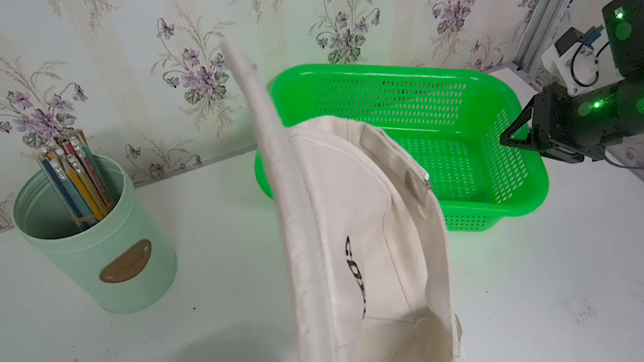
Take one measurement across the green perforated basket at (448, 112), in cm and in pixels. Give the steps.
True size ≈ 35.9 cm
Edge pixels: (334, 65), (544, 199)
Apparent size = √((544 − 334)² + (199 − 65)²) = 249 px
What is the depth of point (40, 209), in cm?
37.8
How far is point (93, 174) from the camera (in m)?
0.382
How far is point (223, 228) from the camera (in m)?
0.532
